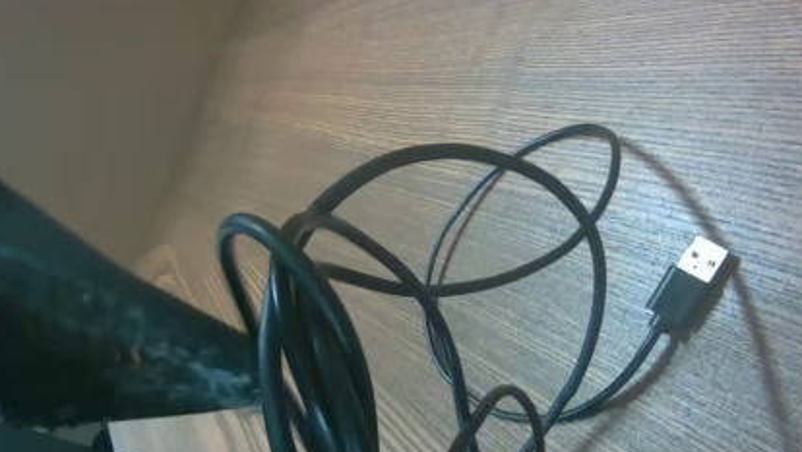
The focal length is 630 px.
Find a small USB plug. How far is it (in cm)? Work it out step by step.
Location: (692, 278)
Opposite edges: (660, 328), (714, 245)
Apparent span = √((714 - 660)² + (328 - 245)²) = 99 px
True span ≈ 3.3 cm
Distance from the camera = focal length × true span / apparent span = 630 × 3.3 / 99 = 21.0 cm
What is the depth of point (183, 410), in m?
0.13
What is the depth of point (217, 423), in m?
0.52
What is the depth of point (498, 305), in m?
0.29
